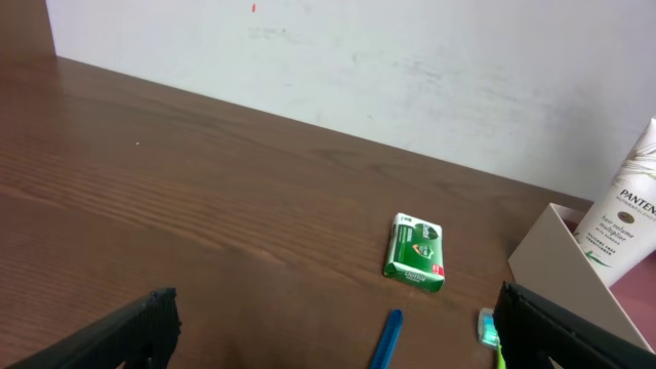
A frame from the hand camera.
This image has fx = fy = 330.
**Question:** Seen by the camera, which item is not farther left, the tube or the green packet near (413,262)?
**Answer:** the tube

**Question:** A robot computes the horizontal offset from the green packet near (413,262) to the tube in image pixels, with x increasing rightward. Is that offset negative or positive?
**Answer:** positive

